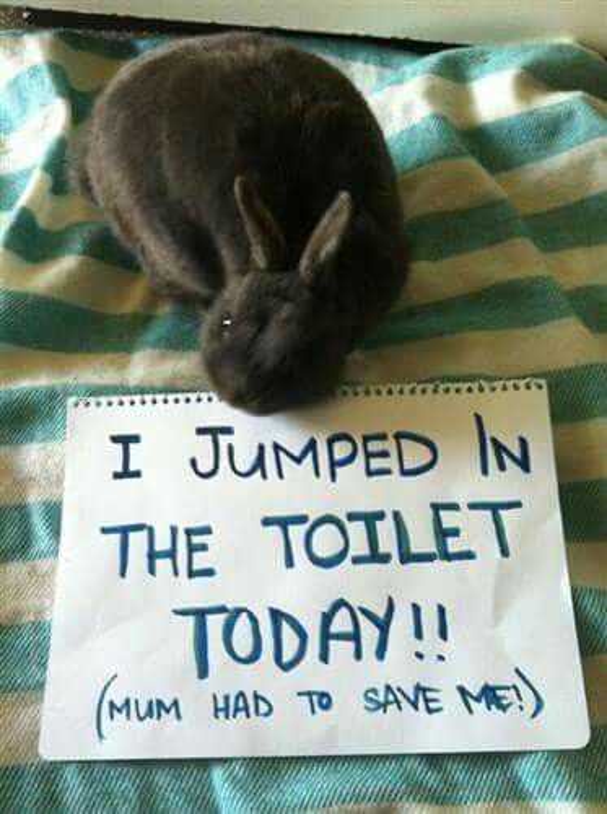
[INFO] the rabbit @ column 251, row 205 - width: 16.5 centimeters
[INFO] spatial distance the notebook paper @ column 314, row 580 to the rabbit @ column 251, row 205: 21.9 centimeters
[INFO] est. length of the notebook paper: 29.6 centimeters
